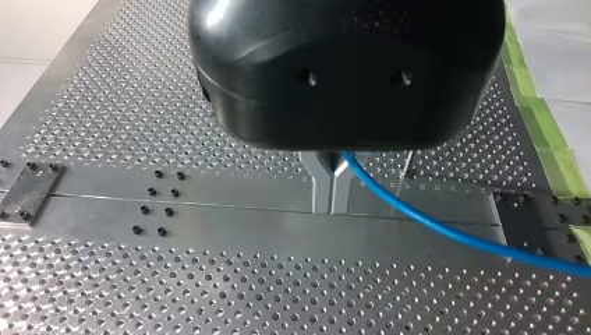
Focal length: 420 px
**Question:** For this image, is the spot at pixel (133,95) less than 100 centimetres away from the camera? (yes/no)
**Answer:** Yes

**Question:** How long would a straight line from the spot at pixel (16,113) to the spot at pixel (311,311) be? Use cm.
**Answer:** Approximately 54.1 centimetres

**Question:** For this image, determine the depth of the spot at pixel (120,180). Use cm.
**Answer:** Approximately 56.5 centimetres

